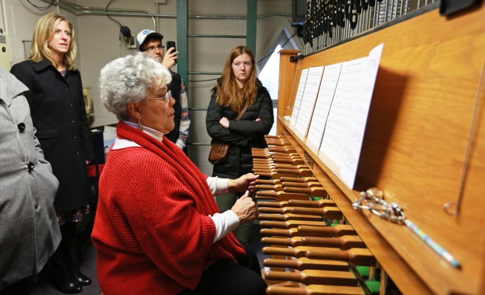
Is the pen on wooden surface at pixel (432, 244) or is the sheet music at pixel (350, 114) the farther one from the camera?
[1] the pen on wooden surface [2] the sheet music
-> 2
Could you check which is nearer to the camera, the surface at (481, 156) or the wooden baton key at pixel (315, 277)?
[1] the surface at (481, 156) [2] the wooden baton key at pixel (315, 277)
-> 1
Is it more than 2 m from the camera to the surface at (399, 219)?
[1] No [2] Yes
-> 1
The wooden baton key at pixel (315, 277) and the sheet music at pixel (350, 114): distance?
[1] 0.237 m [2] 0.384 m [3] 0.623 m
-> 2
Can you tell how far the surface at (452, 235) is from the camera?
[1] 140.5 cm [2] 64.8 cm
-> 2
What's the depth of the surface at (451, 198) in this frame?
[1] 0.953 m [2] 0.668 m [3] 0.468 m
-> 2
